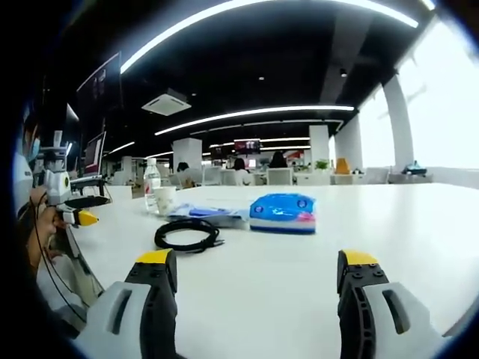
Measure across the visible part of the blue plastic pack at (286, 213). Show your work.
Physical span ~ 13.0 cm
Opposite edges: (249, 213), (314, 213)
Span in the image = 314 - 249 = 65 px
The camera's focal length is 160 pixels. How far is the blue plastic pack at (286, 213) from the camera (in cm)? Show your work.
Distance from the camera = focal length * physical span / span in the image = 160 * 13.0 / 65 = 32.0 cm
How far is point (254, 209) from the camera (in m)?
0.321
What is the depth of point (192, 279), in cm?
15.2
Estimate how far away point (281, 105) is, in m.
4.104
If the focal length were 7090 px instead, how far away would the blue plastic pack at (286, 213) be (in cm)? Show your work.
Distance from the camera = focal length * physical span / span in the image = 7090 * 13.0 / 65 = 1418.0 cm
